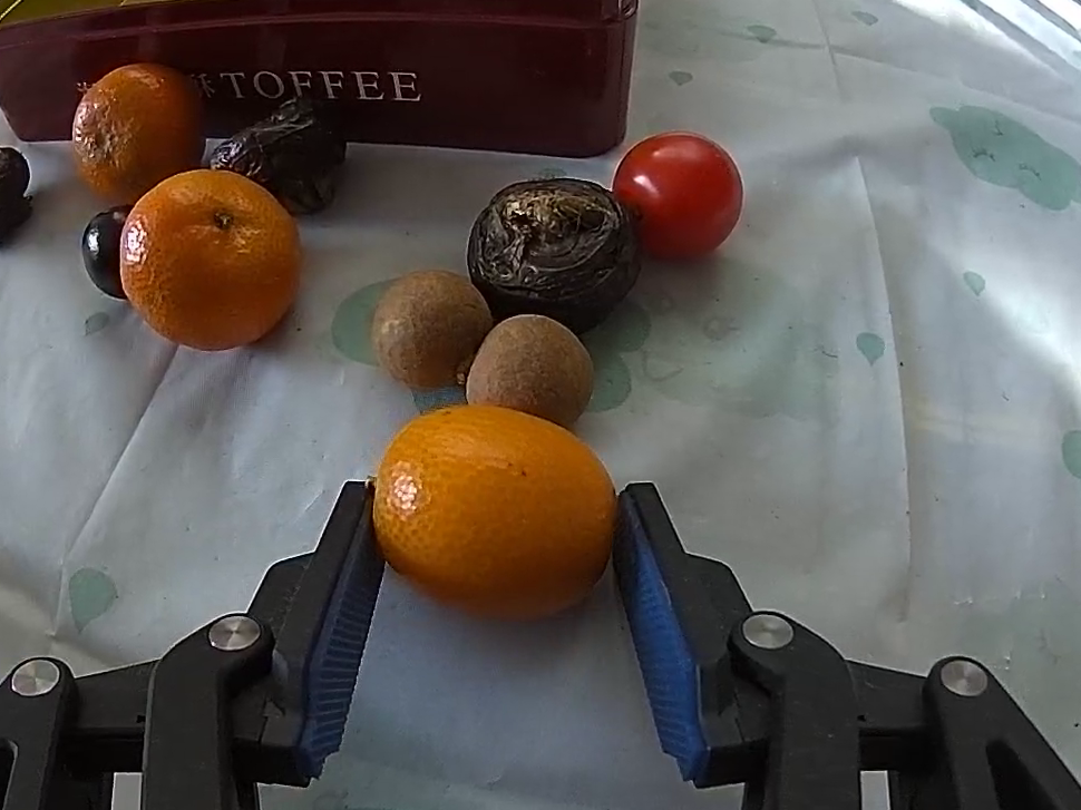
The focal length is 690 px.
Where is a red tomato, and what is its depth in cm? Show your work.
Pixel: (682, 185)
Opposite edges: (652, 136), (712, 251)
Apparent span = sqrt((712 - 652)**2 + (251 - 136)**2) = 130 px
Real span ~ 3.0 cm
Depth = focal length * real span / apparent span = 690 * 3.0 / 130 = 15.9 cm
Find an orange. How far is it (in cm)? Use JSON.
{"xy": [497, 507], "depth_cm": 9.9}
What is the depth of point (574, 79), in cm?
16.4
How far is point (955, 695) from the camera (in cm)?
5.9
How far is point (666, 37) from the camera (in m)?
0.221
